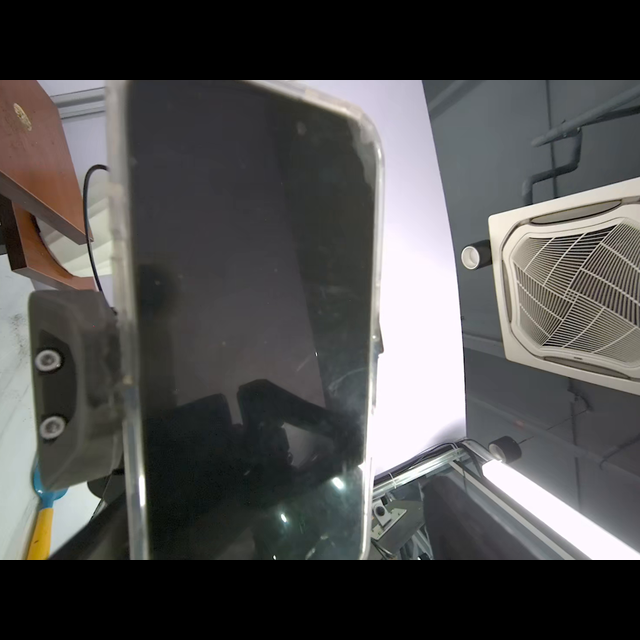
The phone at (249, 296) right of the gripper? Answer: No.
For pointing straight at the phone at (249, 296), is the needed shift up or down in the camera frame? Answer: Up.
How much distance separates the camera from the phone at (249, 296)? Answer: 77 millimetres.
